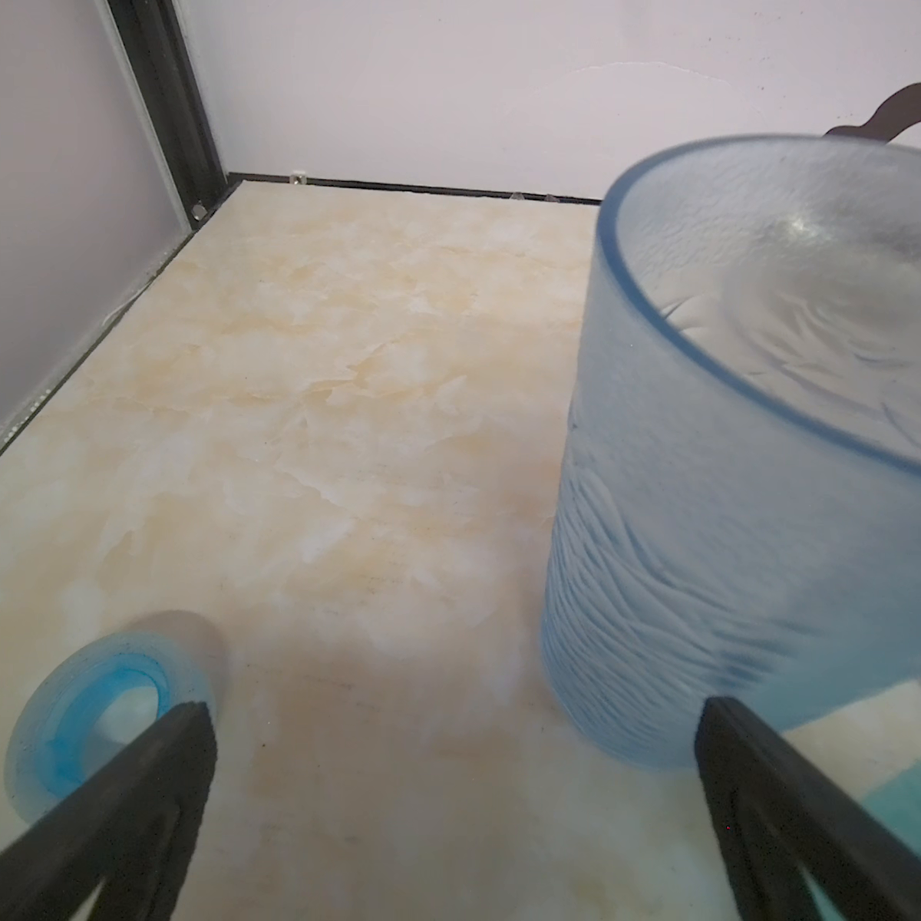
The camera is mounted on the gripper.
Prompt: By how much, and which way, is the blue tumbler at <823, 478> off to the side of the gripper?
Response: Right 3.8 cm

